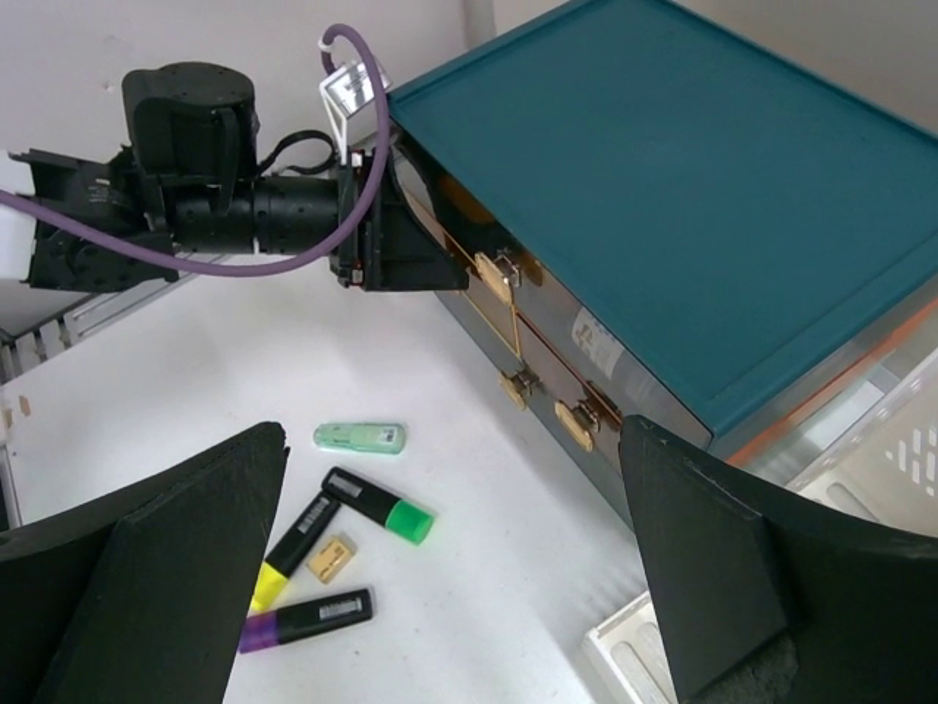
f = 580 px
Question: would 90 millimeters of forward travel leave the gripper short of the green highlighter @ column 383, row 439
(Y/N)
Answer: Y

Question: Is the gripper currently to the right of the green highlighter @ column 383, row 439, so that it must move left? (Y/N)
Answer: Y

